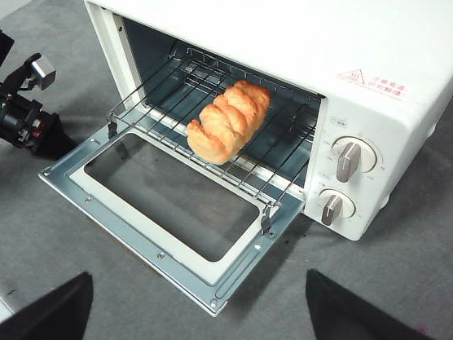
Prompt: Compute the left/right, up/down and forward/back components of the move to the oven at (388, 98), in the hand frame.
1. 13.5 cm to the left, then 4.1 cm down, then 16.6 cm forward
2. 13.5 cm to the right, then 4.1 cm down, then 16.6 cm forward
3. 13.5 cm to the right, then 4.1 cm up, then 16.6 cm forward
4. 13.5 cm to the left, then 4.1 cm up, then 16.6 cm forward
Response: 3. 13.5 cm to the right, then 4.1 cm up, then 16.6 cm forward

